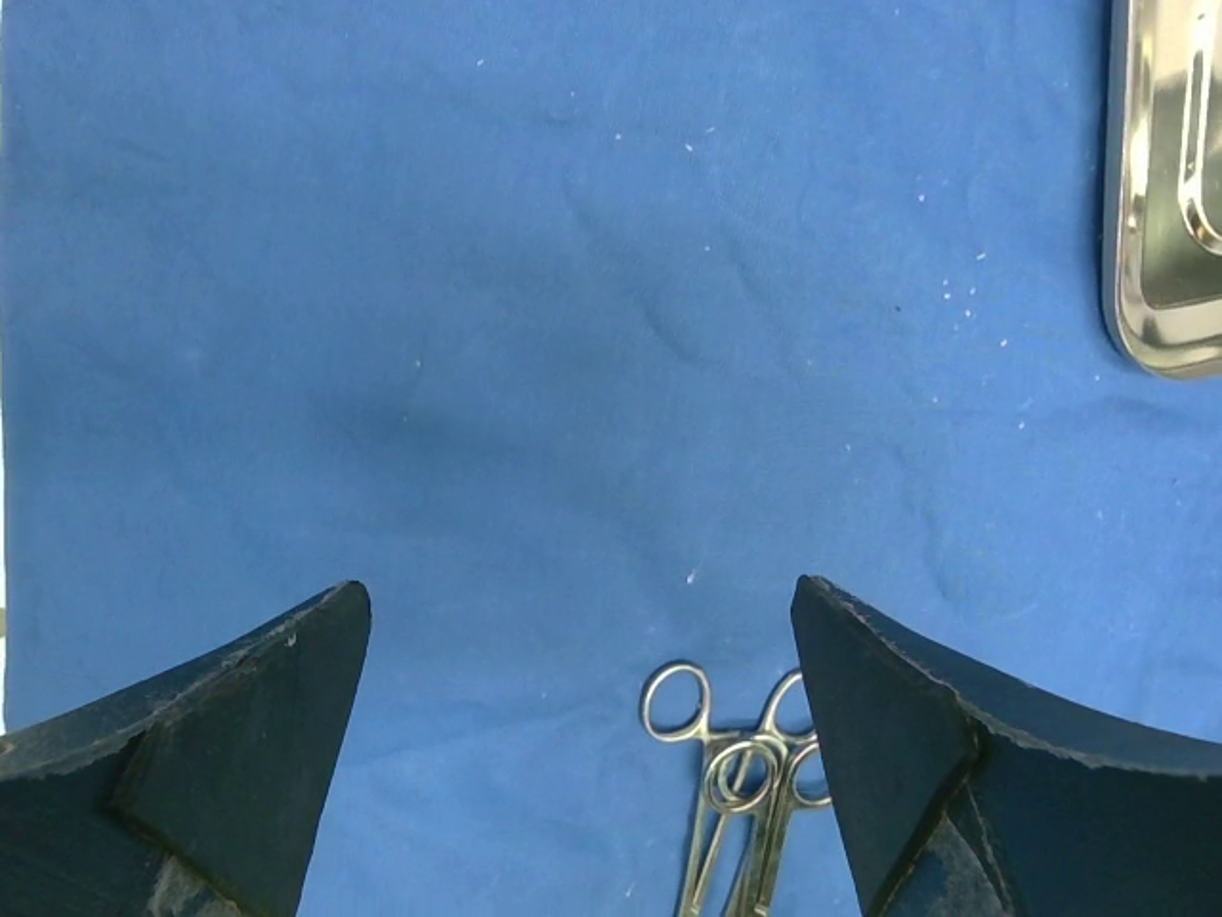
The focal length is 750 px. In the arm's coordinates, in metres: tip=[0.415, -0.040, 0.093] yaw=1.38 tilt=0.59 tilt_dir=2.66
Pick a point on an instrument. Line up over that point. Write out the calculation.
Instrument: pixel (732, 749)
Going straight down, the gripper lands at: (545, 482)
Error right in the image ≈ 0.061 m
Error up in the image ≈ -0.098 m
Image right, in the arm's axes = (cos(yaw), sin(yaw)) = (cos(1.38), sin(1.38)) = (0.190, 0.982)
Image up, in the arm's axes = (-sin(yaw), cos(yaw)) = (-0.982, 0.190)
Move = error right * image right + error up * image up = 0.061 * (0.190, 0.982) + (-0.098) * (-0.982, 0.190) = (0.108, 0.041) m
Goal = tip + move = (0.415, -0.040) + (0.108, 0.041) = (0.523, 0.001) m
Length of the move = sqrt(0.108^2 + 0.041^2) = 0.116 m
Lined up already (within 0.02 m)? 0.116 >= 0.02, so no
